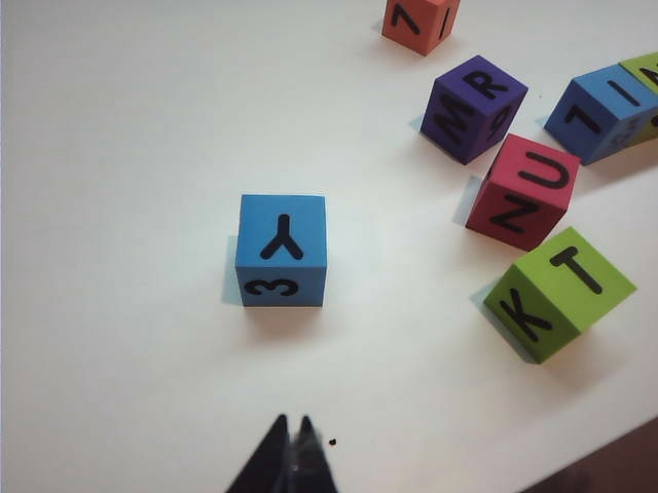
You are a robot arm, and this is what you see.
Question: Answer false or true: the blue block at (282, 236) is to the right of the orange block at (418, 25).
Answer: false

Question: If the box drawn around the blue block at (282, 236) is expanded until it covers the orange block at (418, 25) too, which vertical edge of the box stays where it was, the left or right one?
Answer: left

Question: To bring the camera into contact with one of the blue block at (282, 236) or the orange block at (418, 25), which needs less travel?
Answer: the blue block

